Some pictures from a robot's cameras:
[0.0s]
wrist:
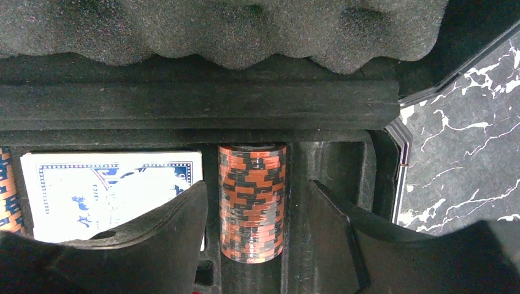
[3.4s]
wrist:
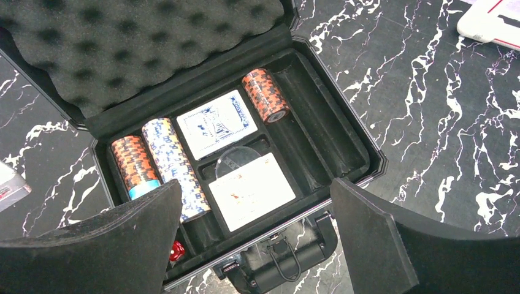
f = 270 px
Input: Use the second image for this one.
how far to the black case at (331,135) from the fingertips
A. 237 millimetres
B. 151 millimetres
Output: A.
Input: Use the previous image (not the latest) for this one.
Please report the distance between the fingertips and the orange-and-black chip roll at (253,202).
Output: 11 millimetres
